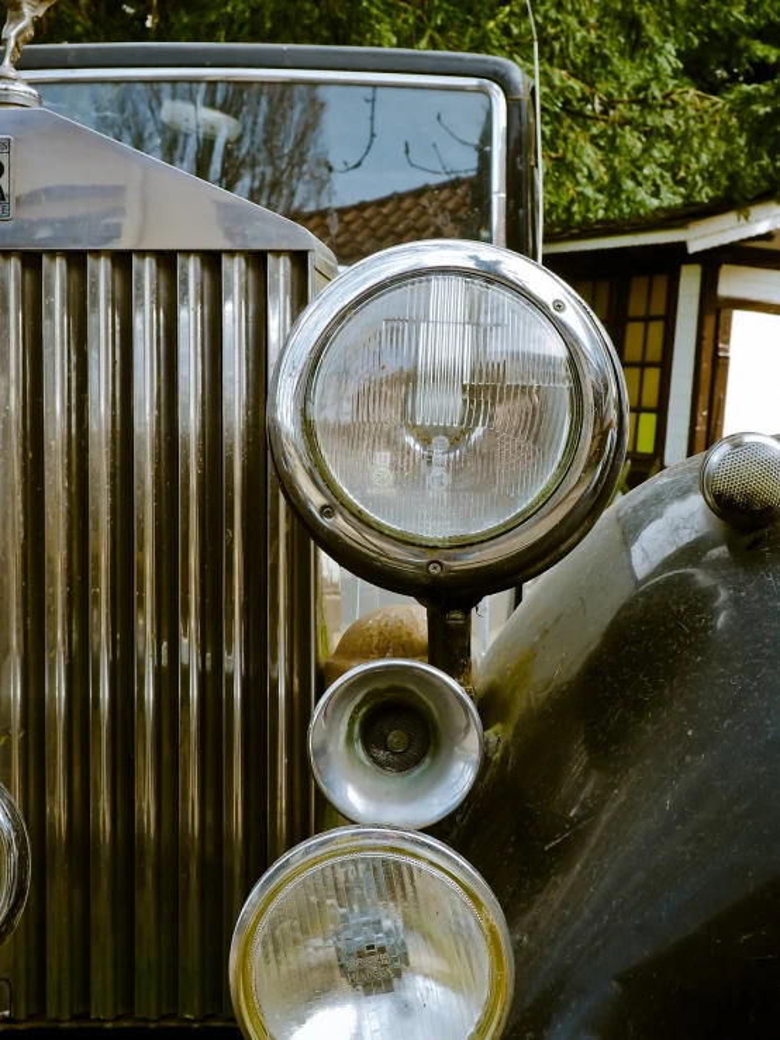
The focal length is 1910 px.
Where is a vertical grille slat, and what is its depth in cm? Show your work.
Location: (240, 580)
Opposite edges: (228, 1013), (240, 254)
Apparent size = √((240 - 228)² + (1013 - 254)²) = 759 px
Real size ≈ 57.5 cm
Distance = focal length × real size / apparent size = 1910 × 57.5 / 759 = 144.7 cm
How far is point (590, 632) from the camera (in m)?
1.374
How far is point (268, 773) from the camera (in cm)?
146.2
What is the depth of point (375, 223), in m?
2.196
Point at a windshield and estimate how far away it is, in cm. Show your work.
Location: (313, 152)
Opposite edges: (38, 89), (490, 182)
Apparent size = √((490 - 38)² + (182 - 89)²) = 461 px
Real size ≈ 53.1 cm
Distance = focal length × real size / apparent size = 1910 × 53.1 / 461 = 220.0 cm
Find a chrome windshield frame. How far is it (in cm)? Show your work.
Location: (330, 79)
Opposite edges: (30, 71), (503, 138)
Apparent size = √((503 - 30)² + (138 - 71)²) = 478 px
Real size ≈ 55.3 cm
Distance = focal length × real size / apparent size = 1910 × 55.3 / 478 = 221.0 cm
